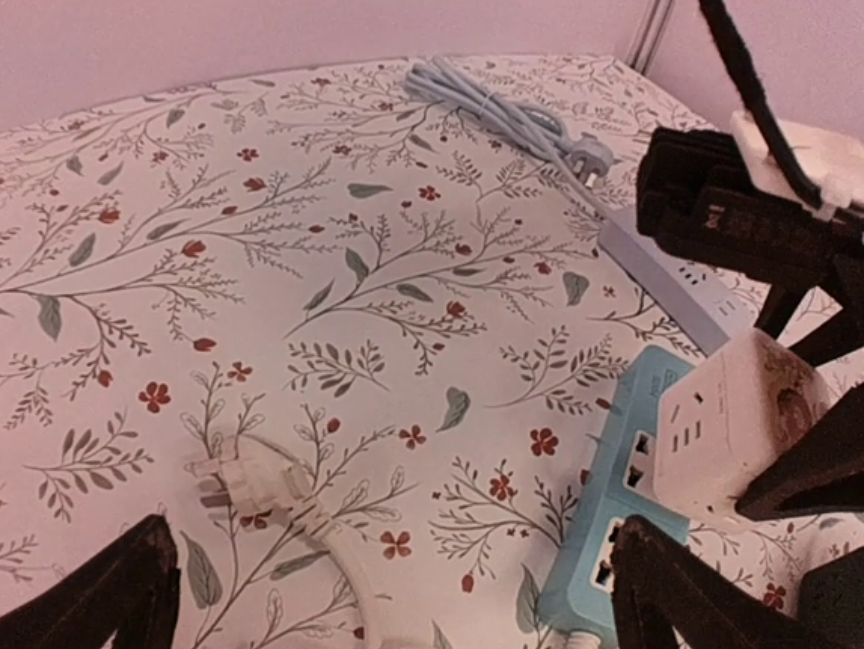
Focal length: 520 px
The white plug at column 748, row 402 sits 14 cm from the camera.
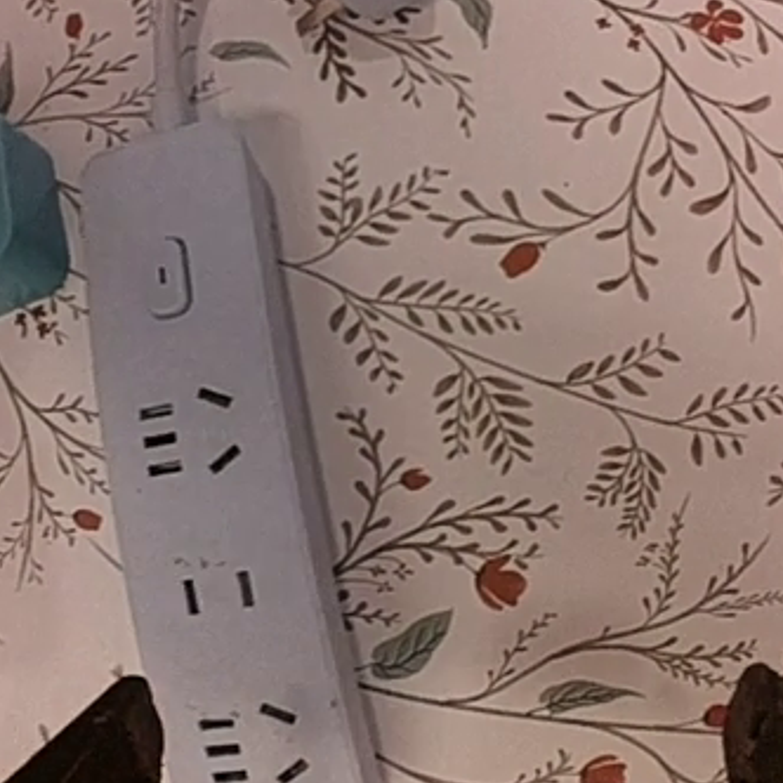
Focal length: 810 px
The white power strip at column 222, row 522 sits 16 cm from the camera.
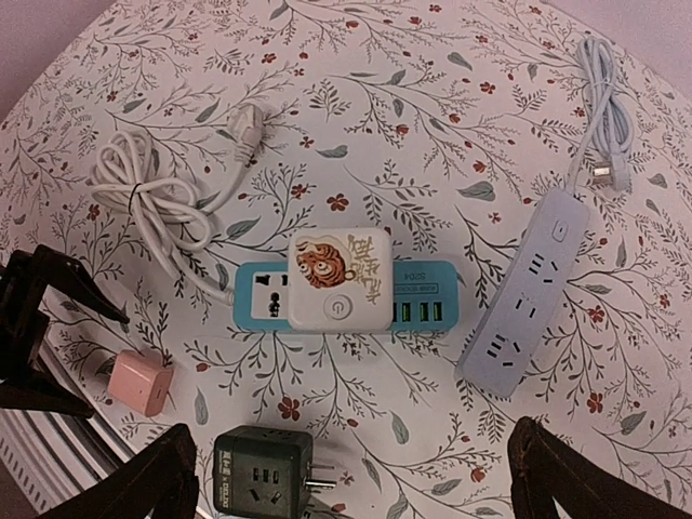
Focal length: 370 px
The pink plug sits 24 cm from the camera.
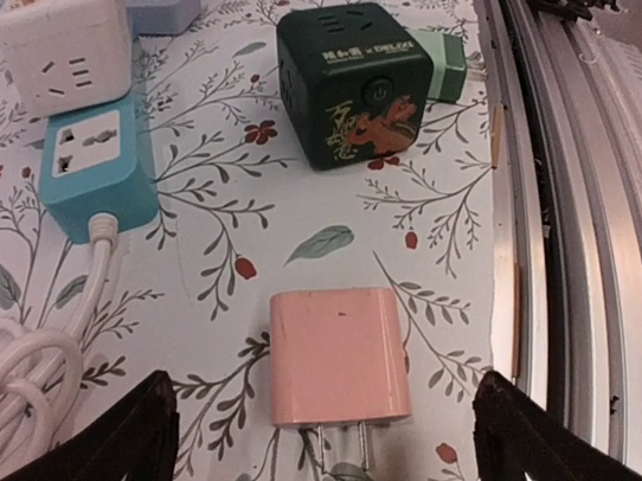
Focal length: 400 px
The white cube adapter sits 14 cm from the camera.
